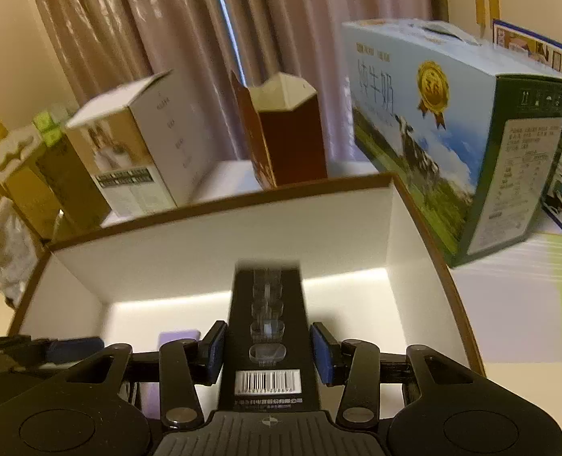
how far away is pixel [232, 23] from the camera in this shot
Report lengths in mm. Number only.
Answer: 973
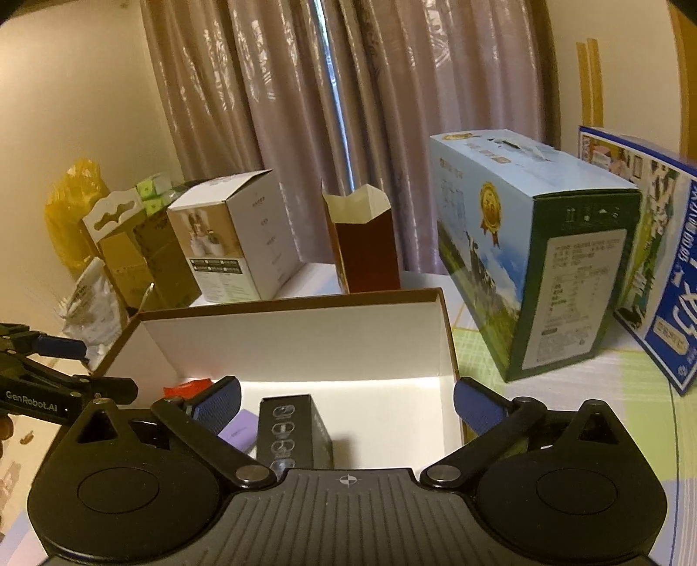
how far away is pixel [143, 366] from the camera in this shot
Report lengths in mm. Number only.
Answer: 334
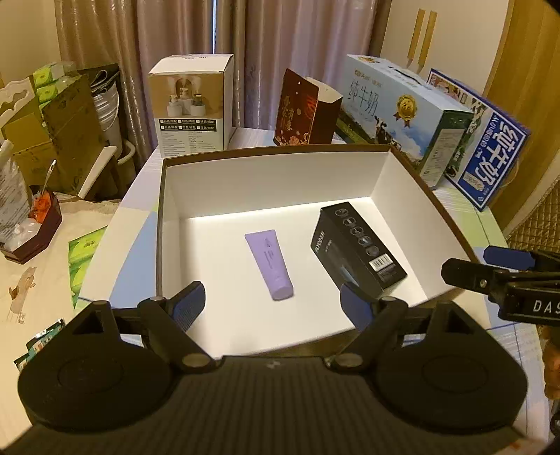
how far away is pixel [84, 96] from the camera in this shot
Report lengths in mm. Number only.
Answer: 824
